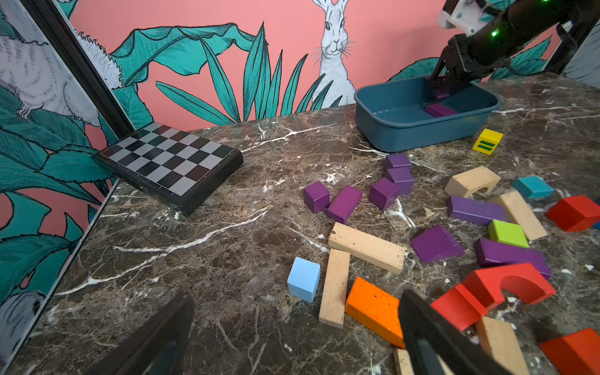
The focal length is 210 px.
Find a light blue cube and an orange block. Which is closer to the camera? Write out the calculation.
Light blue cube: at (303, 279), depth: about 22.2 cm
Orange block: at (372, 306), depth: about 20.1 cm
Comparison: 20.1 < 22.2
Closer to the camera: orange block
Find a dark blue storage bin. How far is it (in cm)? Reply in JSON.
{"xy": [386, 122], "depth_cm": 35.4}
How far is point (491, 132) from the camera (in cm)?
37.2
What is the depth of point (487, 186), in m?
0.302
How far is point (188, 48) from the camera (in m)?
0.454
